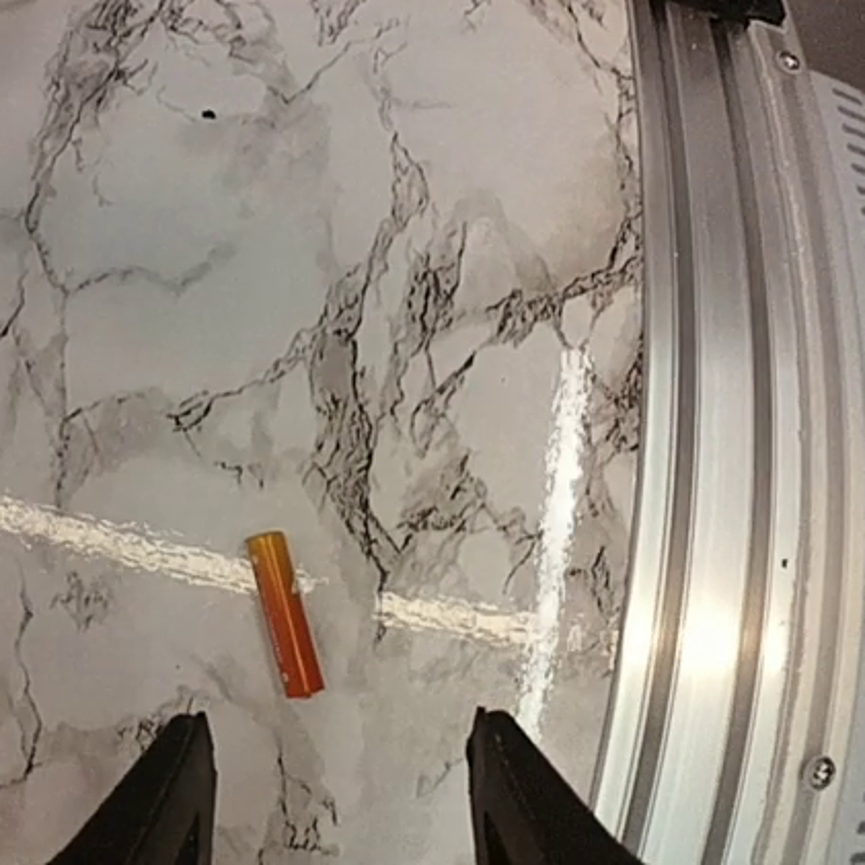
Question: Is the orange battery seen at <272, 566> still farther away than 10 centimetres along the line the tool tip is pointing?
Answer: No

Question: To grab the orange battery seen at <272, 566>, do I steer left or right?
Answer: I'm going with left.

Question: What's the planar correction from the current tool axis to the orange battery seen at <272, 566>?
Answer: Move 1.7 centimetres left and 2.5 centimetres down.

